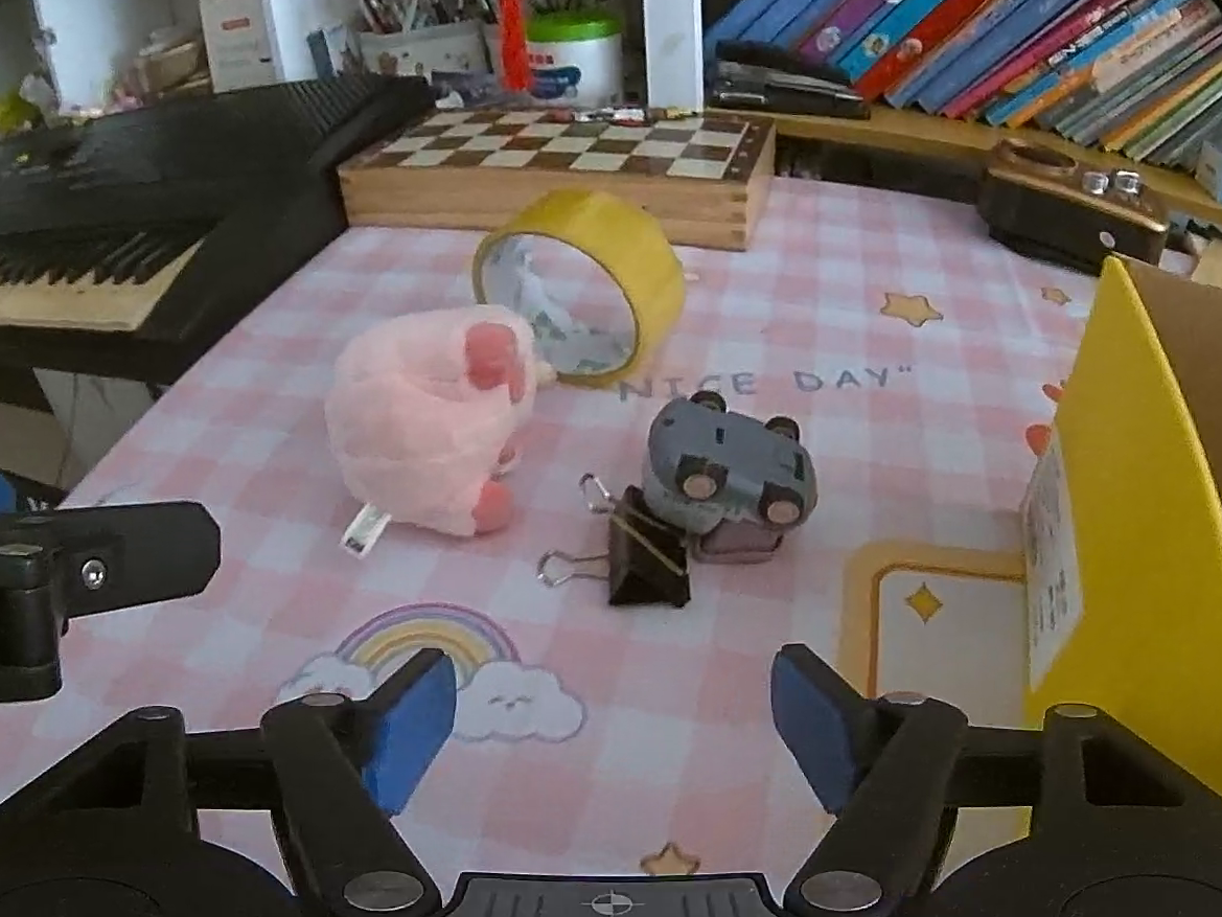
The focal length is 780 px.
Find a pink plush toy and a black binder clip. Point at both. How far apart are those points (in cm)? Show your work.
Pink plush toy: at (431, 422), depth ≈ 26.1 cm
Black binder clip: at (645, 564), depth ≈ 26.5 cm
Gap in the image plane ≈ 8.7 cm
Depth gap = 26.5 - 26.1 = 0.4 cm
Total distance = √(gap in the image plane² + depth gap²) = √(8.7² + 0.4²) = 8.7 cm
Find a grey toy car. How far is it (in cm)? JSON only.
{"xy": [734, 470], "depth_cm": 25.5}
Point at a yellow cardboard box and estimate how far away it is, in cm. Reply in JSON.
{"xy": [1136, 506], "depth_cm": 16.8}
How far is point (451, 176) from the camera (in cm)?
48.0
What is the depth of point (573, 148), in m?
0.487
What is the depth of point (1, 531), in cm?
8.7
